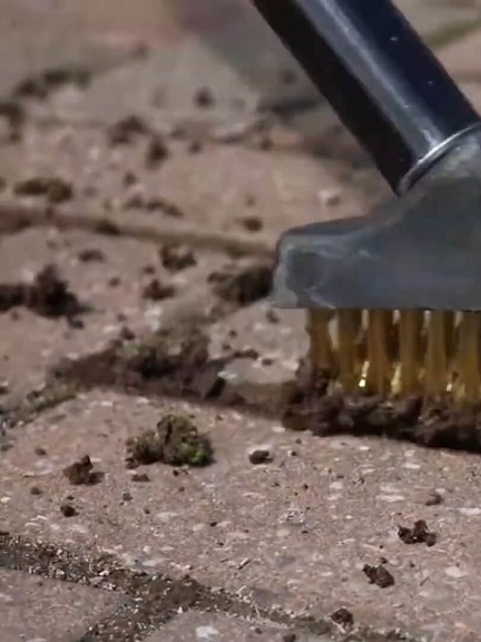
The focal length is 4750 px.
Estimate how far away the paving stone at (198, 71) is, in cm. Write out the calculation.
Edges: (49, 115), (283, 47)
Real size ≈ 8.4 cm
Apparent size = √((283 - 49)² + (115 - 47)²) = 244 px
Depth = focal length × real size / apparent size = 4750 × 8.4 / 244 = 163.5 cm
